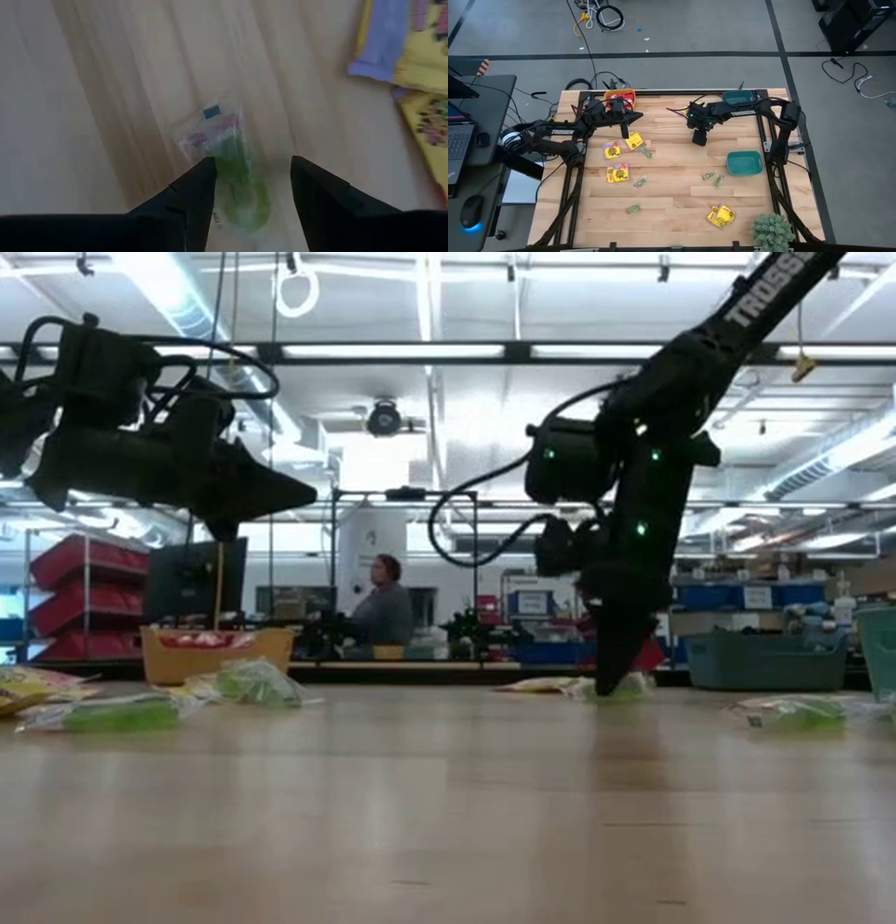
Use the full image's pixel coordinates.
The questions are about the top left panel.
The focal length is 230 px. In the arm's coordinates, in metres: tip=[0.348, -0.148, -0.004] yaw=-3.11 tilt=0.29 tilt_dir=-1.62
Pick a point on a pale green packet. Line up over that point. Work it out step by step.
Pale green packet: at (224, 161)
Where the gripper would land: (247, 164)
Offset right in the picture ≈ -0.011 m
Offset up in the picture ≈ 0.001 m
Picture right, in the arm's axes = (cos(yaw), sin(yaw)) = (cos(-3.11), sin(-3.11)) = (-1.000, -0.032)
Picture up, in the arm's axes = (-sin(yaw), cos(yaw)) = (0.032, -1.000)
Move = offset right · picture right + offset up · picture up = -0.011 · (-1.000, -0.032) + 0.001 · (0.032, -1.000) = (0.011, -0.001) m
New position = tip + move = (0.348, -0.148) + (0.011, -0.001) = (0.359, -0.149) m
Length of the move = √(0.011² + (-0.001)²) = 0.011 m
Lined up before moving (within 0.02 m)? 0.011 < 0.02, so yes
